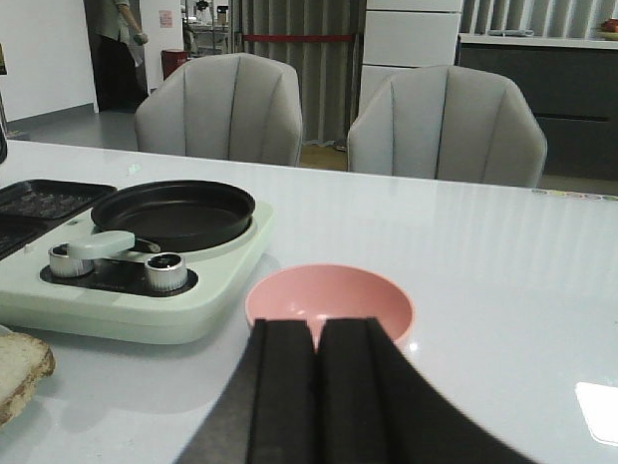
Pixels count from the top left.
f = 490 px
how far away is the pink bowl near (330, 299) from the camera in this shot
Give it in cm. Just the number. 43.7
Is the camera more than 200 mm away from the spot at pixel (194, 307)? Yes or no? Yes
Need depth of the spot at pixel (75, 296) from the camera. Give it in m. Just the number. 0.387
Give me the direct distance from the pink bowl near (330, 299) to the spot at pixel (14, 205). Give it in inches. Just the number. 15.8
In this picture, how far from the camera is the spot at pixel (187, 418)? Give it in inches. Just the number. 13.9
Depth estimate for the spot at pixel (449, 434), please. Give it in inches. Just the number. 2.8
